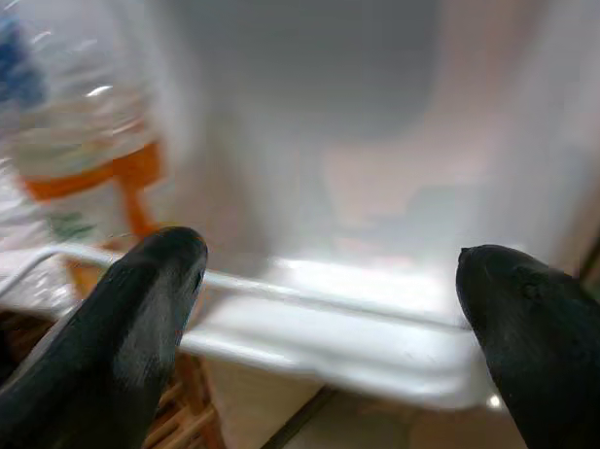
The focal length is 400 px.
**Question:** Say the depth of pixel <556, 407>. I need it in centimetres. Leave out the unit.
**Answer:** 6.4

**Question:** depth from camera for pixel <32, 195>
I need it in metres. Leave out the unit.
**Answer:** 0.194

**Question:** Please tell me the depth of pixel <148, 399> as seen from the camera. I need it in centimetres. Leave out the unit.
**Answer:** 7.0

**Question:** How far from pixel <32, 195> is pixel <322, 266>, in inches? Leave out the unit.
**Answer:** 6.1

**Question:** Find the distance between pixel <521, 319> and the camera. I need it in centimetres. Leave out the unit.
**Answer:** 7.3

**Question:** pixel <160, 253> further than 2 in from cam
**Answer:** yep

